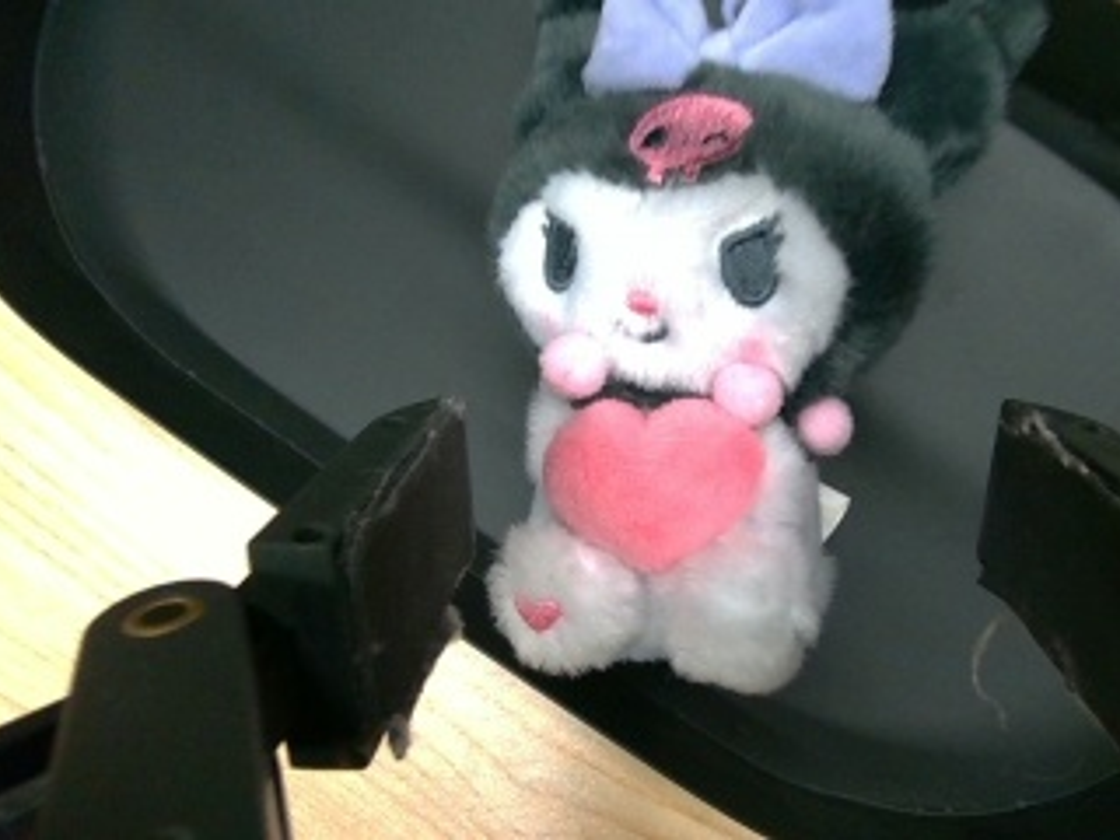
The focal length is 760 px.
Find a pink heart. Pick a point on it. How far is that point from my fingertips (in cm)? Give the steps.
Where the fingertips would meet: at (723, 463), depth ≈ 11.2 cm
Pink heart: at (652, 477), depth ≈ 10.8 cm
Forward = object depth - fingertip depth = 10.8 - 11.2 = -0.4 cm
Right of the fingertips ≈ -1.0 cm
Down from the fingertips ≈ 0.2 cm
Straight-line distance = sqrt(forward^2 + right^2 + down^2) = sqrt((-0.4)^2 + (-1.0)^2 + 0.2^2) = 1.1 cm
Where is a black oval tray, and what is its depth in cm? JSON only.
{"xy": [215, 166], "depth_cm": 16.7}
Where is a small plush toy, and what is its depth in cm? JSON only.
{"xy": [750, 131], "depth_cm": 11.4}
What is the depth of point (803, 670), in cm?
15.6
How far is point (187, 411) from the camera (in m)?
0.146
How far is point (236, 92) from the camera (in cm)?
16.8
